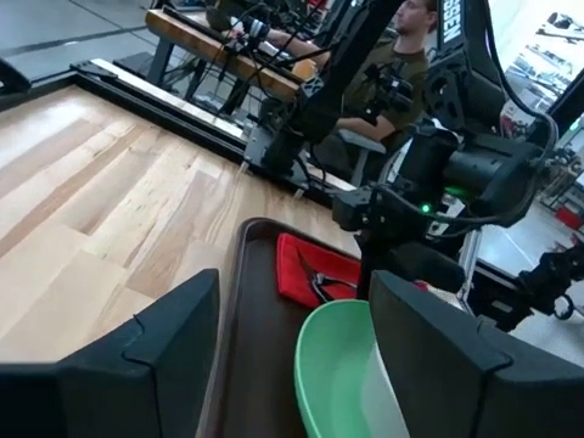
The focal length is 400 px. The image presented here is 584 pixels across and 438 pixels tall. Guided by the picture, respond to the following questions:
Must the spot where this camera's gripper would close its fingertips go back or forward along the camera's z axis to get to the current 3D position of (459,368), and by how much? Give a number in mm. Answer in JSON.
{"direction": "back", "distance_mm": 42}

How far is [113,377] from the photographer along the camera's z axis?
0.159 feet

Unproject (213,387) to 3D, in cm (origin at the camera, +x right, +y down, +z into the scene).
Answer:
(-6.2, 13.2, 30.3)

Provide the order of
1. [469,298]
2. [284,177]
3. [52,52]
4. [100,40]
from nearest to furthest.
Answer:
[284,177] < [469,298] < [52,52] < [100,40]

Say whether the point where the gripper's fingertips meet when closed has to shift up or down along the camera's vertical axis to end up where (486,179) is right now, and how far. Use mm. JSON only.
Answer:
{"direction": "up", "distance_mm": 57}

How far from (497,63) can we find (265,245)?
1.086 ft

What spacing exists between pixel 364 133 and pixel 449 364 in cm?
188.6

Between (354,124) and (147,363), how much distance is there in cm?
191.2

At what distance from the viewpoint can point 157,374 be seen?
60 mm

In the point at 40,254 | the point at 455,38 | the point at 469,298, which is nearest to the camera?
the point at 40,254

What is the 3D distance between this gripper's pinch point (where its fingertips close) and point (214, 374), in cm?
23.8

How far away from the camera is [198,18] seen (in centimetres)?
177.2

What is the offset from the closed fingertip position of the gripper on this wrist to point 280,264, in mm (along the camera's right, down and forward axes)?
(-17, 35, 364)

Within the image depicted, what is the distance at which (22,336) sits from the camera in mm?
260

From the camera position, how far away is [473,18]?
0.42m

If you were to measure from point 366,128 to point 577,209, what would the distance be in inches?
162.59

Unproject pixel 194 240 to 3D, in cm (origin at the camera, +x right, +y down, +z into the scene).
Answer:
(-11.4, 2.5, 44.9)

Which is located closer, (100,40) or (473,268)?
(473,268)

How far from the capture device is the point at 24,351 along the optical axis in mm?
254

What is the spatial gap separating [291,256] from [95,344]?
0.43 metres

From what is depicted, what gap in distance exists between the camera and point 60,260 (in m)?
0.33

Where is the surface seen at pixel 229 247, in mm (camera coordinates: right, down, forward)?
(-76, 35, 473)

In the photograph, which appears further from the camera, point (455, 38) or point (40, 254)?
point (455, 38)

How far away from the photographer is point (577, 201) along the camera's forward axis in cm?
474.7

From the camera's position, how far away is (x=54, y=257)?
328mm

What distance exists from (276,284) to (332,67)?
1.143ft

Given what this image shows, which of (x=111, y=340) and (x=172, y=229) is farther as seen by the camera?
(x=172, y=229)
